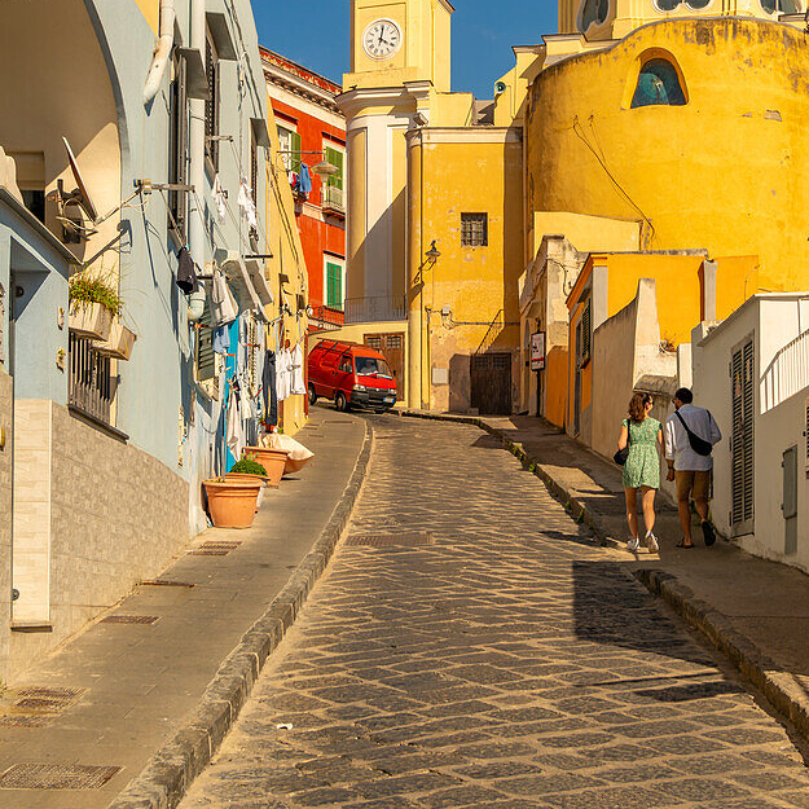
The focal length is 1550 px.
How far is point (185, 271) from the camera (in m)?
12.164
